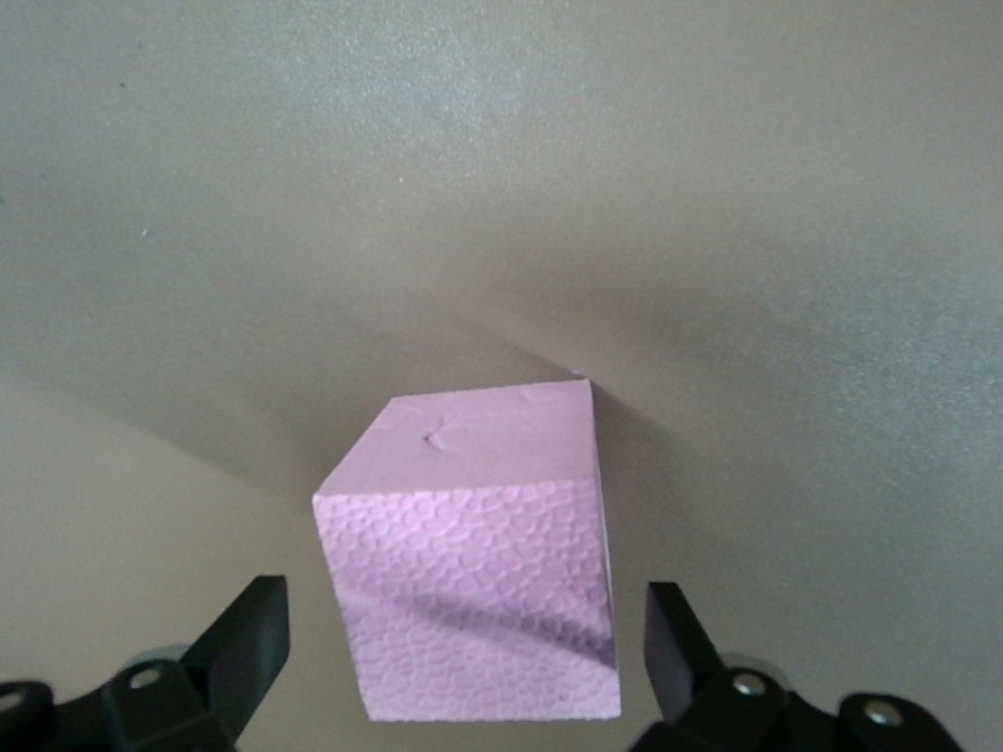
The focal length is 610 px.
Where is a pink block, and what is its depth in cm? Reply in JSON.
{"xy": [461, 528], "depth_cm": 12.5}
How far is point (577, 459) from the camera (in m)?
0.13
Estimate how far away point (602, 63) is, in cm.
15.2
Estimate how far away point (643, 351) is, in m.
0.17
